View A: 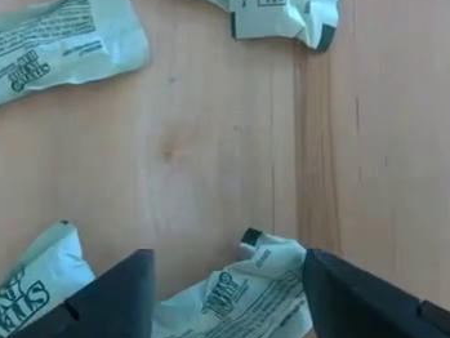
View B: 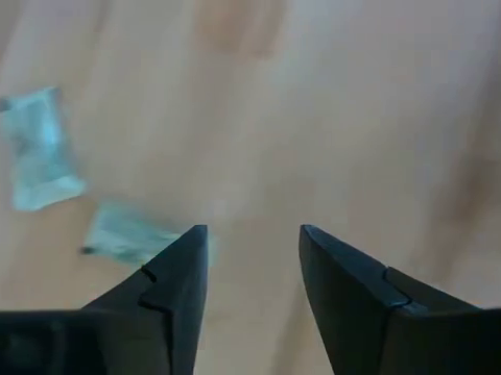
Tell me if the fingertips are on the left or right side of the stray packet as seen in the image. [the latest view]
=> right
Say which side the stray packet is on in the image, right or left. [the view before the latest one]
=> left
